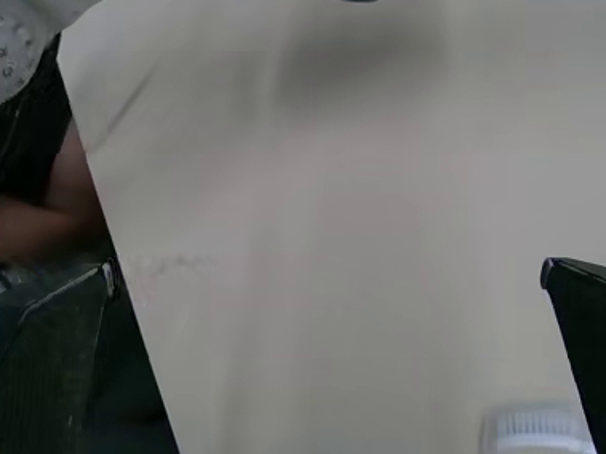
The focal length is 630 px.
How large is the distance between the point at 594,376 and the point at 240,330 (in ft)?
0.782

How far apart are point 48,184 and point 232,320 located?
1.717ft

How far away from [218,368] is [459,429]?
0.117 m

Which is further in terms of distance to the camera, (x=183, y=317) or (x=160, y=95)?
(x=160, y=95)

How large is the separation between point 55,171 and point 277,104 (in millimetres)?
417

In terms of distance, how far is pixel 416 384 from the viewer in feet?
0.863

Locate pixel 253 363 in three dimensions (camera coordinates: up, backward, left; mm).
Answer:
(-64, -298, 23)

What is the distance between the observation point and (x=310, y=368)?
286 millimetres

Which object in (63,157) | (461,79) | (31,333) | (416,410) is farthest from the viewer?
(63,157)

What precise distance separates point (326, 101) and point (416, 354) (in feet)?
0.597

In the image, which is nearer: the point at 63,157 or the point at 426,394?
the point at 426,394

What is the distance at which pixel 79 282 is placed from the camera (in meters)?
0.090

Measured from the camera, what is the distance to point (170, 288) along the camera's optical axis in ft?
1.134

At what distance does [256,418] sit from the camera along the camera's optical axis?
0.280 m

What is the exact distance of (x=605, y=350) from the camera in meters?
0.084

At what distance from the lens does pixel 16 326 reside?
7.2cm

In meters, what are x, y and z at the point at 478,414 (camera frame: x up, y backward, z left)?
(-0.073, -0.246, -0.069)

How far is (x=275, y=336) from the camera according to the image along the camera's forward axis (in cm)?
30.3

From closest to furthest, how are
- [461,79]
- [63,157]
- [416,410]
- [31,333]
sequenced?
[31,333] → [416,410] → [461,79] → [63,157]

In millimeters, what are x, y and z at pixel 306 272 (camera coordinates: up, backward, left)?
(-23, -320, -2)

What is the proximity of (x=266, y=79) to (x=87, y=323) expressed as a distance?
35.1 cm

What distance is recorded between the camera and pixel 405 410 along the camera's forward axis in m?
0.258

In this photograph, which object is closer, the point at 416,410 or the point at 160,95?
the point at 416,410
